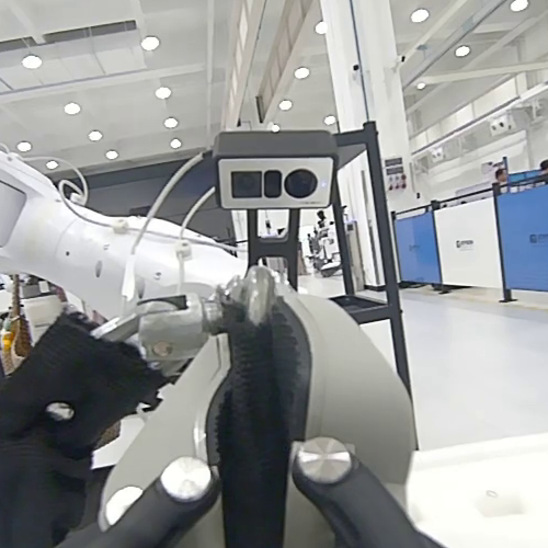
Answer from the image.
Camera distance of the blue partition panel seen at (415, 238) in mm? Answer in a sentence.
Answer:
It's 5868 mm away.
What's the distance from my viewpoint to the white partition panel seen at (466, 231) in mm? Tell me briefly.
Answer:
Close to 5076 mm.
